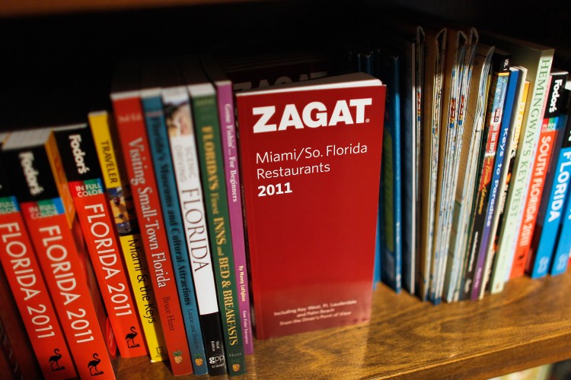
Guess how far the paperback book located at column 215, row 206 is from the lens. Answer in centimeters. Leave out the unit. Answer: 49.0
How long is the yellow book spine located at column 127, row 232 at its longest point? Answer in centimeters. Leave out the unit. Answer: 19.7
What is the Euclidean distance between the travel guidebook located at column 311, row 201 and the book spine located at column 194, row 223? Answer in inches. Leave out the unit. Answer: 3.9
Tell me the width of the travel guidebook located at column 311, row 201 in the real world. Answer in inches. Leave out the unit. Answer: 4.2
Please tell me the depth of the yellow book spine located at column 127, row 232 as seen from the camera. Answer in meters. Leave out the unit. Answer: 0.509
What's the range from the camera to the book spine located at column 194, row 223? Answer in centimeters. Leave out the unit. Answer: 49.3
